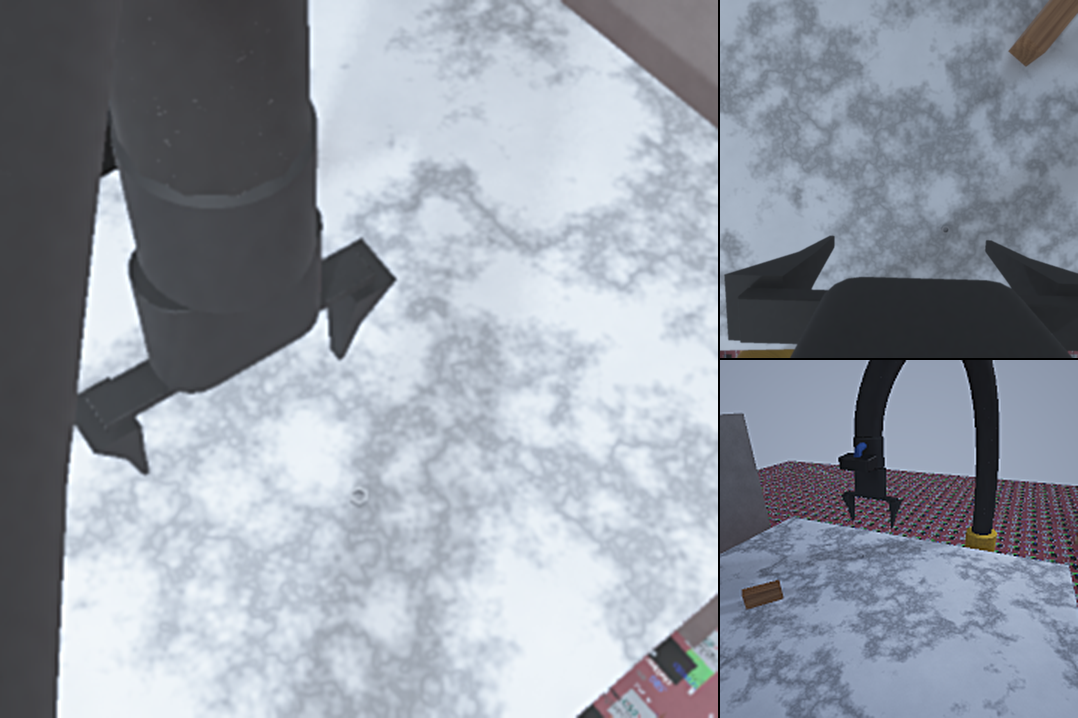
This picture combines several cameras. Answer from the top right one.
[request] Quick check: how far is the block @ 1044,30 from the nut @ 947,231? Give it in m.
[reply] I get 0.239 m.
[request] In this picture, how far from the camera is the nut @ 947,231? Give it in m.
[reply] 0.262 m, roughly.
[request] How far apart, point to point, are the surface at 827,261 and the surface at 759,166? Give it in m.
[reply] ~0.144 m
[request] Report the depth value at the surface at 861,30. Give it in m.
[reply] Close to 0.245 m.
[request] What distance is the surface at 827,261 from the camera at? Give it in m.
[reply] The surface at 827,261 sits about 0.266 m away.
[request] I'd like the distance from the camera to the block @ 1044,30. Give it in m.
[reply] Roughly 0.215 m.
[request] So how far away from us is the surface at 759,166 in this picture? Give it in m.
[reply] Roughly 0.256 m from the viewpoint.
